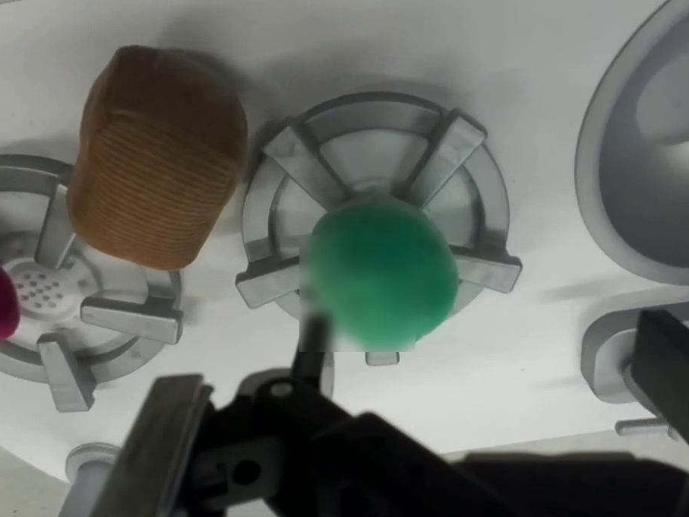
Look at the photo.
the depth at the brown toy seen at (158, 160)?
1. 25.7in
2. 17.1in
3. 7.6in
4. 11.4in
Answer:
3. 7.6in
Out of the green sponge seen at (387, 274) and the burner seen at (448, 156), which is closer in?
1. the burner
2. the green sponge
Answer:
2. the green sponge
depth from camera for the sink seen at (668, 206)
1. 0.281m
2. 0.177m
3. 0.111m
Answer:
1. 0.281m
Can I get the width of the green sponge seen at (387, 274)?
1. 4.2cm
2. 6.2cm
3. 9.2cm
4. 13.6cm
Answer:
2. 6.2cm
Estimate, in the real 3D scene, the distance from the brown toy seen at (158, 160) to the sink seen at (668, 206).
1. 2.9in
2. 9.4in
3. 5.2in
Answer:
2. 9.4in
